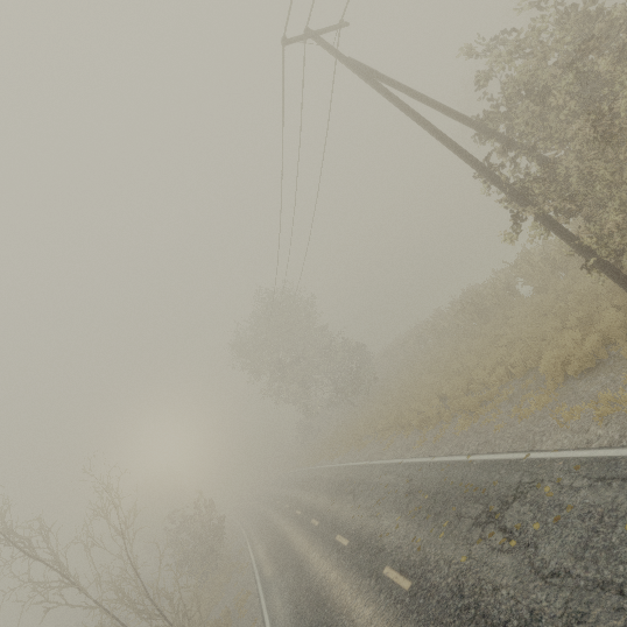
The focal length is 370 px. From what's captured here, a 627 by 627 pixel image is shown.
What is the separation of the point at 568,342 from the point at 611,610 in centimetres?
733

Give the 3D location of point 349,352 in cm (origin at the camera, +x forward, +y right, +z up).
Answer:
(3415, 314, -344)

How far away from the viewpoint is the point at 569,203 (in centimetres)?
956

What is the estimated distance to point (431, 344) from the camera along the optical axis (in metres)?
28.5

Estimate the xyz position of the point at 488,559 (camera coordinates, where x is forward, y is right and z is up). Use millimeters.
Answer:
(7045, 3112, -4379)

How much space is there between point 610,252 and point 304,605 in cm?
1325

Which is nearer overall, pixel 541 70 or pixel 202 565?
pixel 541 70

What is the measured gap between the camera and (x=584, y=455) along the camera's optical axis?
7.27 meters

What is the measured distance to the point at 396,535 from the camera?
10.5 meters

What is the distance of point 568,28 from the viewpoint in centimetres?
882

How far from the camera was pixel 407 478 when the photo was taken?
1314 cm

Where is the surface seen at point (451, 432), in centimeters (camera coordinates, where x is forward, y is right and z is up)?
(1362, 483, -417)

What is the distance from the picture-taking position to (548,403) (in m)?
9.93

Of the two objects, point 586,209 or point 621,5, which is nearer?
point 621,5

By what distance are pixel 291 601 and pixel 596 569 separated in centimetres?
1111

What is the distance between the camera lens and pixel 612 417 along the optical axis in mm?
7677

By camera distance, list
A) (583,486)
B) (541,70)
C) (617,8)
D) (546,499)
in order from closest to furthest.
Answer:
1. (583,486)
2. (546,499)
3. (617,8)
4. (541,70)

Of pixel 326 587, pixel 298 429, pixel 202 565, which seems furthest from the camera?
pixel 298 429

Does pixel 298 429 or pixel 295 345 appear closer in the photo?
pixel 295 345

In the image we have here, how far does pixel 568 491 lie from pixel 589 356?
3.92 metres
